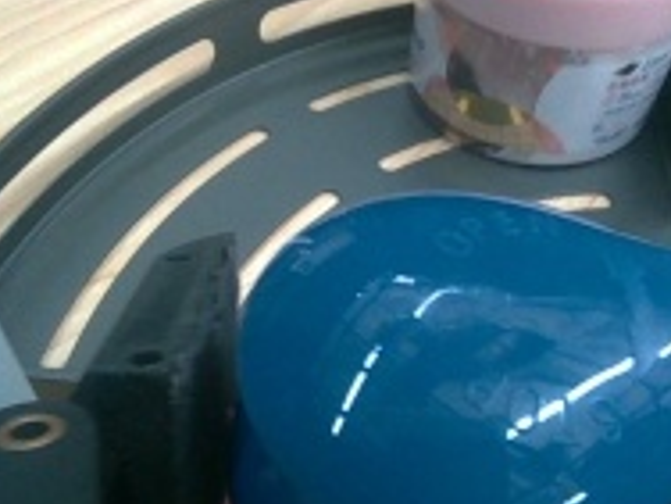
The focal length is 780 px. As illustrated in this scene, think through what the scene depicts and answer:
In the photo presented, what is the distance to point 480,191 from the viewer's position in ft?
0.89

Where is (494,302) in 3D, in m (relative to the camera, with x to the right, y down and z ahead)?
(0.014, 0.005, 0.071)

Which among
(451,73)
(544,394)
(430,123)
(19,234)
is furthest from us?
(430,123)

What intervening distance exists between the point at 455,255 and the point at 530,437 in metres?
0.02

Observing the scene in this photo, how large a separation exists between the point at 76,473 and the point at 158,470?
1.1 centimetres

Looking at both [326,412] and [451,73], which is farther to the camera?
[451,73]

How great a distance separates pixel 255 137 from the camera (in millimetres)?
285

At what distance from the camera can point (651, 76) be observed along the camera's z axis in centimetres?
25.8

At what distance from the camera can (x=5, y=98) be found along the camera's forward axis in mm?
297

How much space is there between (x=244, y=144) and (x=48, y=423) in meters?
0.22

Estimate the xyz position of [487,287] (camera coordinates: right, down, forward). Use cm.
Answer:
(1.4, 0.3, 7.2)

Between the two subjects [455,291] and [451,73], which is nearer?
[455,291]

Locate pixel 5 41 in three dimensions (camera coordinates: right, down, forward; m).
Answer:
(-0.136, -0.087, 0.320)

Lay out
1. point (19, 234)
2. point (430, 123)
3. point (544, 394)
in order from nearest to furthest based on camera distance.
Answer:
point (544, 394) < point (19, 234) < point (430, 123)

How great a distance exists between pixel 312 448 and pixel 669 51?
0.23 m

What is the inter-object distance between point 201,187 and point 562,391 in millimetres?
214

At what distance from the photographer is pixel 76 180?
0.862 ft

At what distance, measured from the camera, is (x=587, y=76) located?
9.68 inches

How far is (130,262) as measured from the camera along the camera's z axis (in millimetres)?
244

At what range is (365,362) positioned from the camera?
6.8cm

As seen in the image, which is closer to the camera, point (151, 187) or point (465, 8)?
point (465, 8)

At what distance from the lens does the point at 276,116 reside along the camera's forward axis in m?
0.29

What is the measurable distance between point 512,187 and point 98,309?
0.14m
